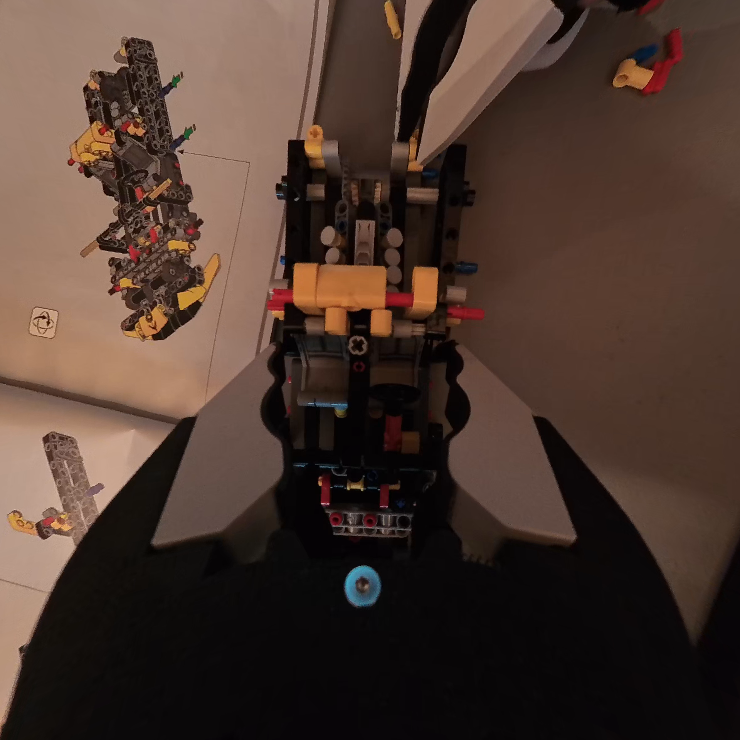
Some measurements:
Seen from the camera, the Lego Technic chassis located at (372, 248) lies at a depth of 0.127 m.
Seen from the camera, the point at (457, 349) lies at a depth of 0.123 m.
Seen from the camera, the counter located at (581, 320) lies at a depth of 0.165 m.
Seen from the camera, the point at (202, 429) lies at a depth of 0.084 m.
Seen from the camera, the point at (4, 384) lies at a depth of 0.180 m.
